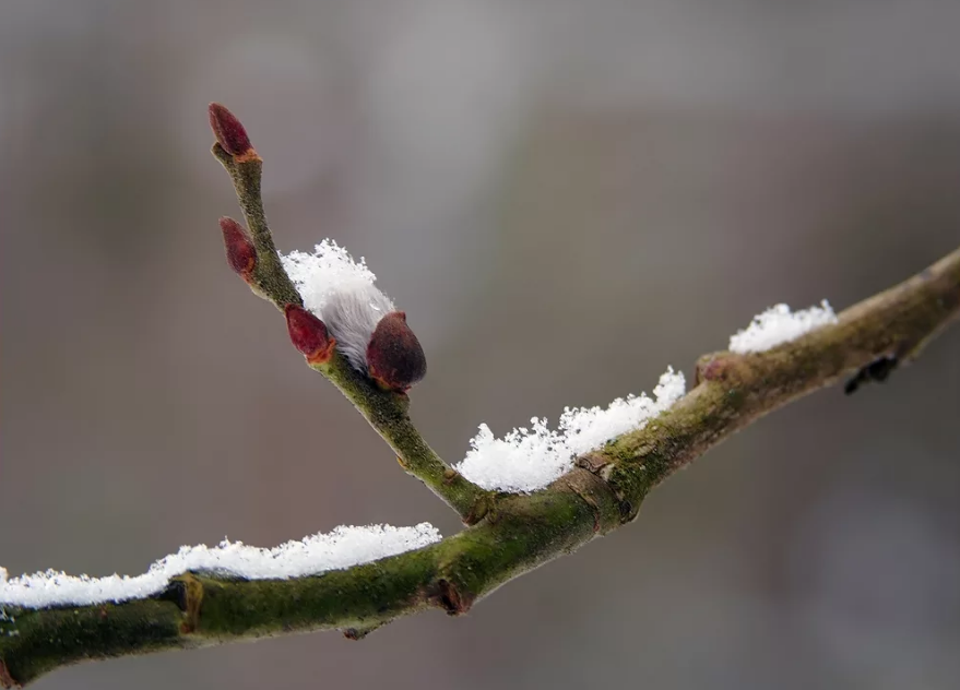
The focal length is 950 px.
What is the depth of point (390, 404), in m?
0.079
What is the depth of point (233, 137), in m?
0.077
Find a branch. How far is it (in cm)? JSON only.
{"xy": [338, 366], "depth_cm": 7.7}
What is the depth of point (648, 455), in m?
0.091
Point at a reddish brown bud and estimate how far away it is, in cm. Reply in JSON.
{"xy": [395, 354], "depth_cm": 7.7}
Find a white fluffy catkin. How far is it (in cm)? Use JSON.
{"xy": [340, 296], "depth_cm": 8.1}
